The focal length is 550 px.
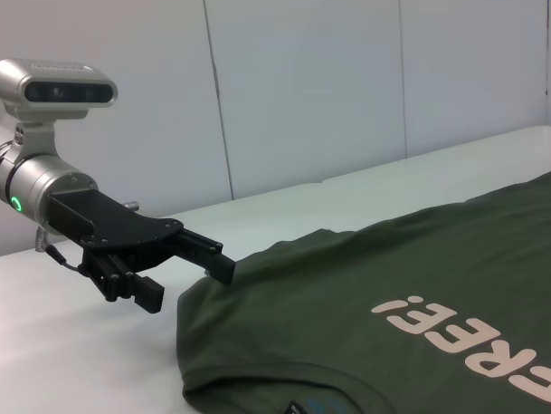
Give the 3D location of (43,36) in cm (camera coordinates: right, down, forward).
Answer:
(-33.5, -24.6, 80.3)

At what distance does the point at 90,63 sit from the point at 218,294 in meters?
0.482

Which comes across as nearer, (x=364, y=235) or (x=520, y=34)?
(x=364, y=235)

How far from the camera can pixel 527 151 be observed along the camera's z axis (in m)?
1.023

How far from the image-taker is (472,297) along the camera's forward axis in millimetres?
485

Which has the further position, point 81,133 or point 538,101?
point 538,101

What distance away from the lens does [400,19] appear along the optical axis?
105.6 centimetres

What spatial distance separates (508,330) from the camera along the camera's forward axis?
0.426 m

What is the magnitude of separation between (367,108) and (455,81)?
221 millimetres

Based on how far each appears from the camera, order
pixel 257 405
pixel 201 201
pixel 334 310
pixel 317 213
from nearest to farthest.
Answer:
pixel 257 405, pixel 334 310, pixel 317 213, pixel 201 201

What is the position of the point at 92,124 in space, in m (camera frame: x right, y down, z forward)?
(-0.283, -0.128, 0.856)

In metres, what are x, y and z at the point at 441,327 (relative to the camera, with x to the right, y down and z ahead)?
(0.133, 0.096, 0.441)

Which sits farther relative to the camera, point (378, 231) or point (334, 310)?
point (378, 231)

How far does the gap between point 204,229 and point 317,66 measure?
1.293ft

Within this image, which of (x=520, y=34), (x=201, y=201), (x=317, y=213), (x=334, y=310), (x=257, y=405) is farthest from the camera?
(x=520, y=34)

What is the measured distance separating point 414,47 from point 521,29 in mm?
287

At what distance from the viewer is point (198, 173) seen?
0.944 meters

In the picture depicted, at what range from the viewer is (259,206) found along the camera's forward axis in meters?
0.887

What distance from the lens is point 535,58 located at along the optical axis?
122.4cm

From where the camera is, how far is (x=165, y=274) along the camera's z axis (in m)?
0.649

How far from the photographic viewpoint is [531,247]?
0.580 metres

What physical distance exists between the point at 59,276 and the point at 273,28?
0.545m

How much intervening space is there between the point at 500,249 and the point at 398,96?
0.572 metres
